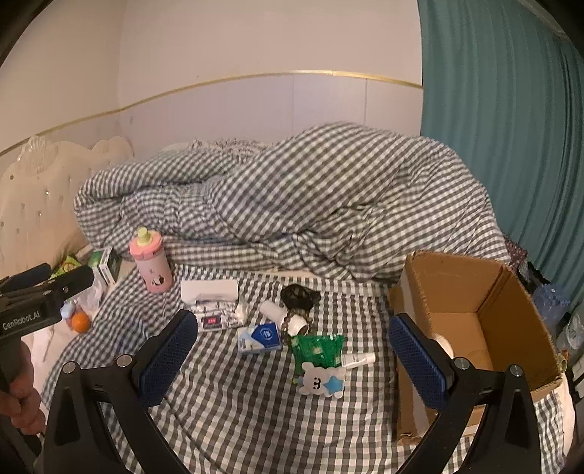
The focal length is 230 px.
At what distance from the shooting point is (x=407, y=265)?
0.332m

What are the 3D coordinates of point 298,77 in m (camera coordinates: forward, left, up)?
(1.032, -0.031, 0.867)

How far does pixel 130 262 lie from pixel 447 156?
3.162ft

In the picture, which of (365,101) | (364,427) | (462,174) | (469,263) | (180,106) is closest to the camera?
(364,427)

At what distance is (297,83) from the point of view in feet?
3.449

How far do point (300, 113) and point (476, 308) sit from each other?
118.9 centimetres

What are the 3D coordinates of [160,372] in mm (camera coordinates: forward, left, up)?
(65, 50, -50)

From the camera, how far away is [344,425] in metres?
0.239

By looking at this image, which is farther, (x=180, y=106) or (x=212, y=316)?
(x=180, y=106)

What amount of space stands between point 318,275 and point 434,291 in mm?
269

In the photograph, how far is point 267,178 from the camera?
0.451 m

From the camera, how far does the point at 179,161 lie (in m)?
0.569

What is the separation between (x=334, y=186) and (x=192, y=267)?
0.397m

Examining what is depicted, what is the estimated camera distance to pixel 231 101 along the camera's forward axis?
1144 millimetres

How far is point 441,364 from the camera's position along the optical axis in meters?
0.060

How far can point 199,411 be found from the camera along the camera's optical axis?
25.2 centimetres

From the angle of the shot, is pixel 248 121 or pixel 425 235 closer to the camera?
pixel 425 235

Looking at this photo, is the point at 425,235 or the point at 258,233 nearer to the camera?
the point at 425,235

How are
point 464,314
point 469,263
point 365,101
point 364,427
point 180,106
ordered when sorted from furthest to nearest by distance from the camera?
point 180,106 → point 365,101 → point 464,314 → point 469,263 → point 364,427

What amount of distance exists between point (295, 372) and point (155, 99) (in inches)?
67.24

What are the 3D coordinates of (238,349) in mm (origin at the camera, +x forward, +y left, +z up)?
(349, 92, -189)

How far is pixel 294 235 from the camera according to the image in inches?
20.79

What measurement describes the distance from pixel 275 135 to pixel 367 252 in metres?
1.005
